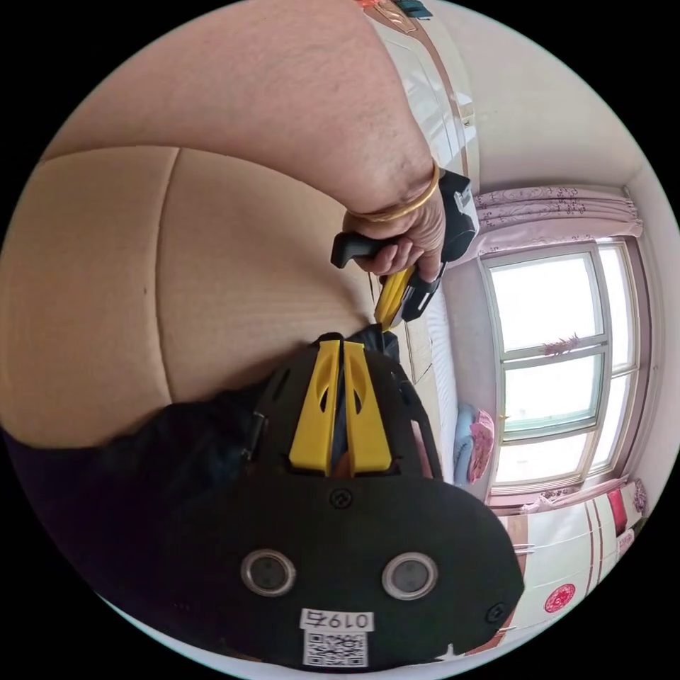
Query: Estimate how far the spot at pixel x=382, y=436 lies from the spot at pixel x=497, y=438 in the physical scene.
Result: 103.1 inches
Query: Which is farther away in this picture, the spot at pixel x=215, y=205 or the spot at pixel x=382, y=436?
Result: The spot at pixel x=215, y=205
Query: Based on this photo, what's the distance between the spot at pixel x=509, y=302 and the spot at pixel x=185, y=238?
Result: 99.0 inches
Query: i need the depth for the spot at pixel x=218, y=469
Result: 4.6 inches
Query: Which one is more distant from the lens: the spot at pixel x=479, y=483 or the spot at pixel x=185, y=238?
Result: The spot at pixel x=479, y=483
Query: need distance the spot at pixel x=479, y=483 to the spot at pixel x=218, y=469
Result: 115.9 inches
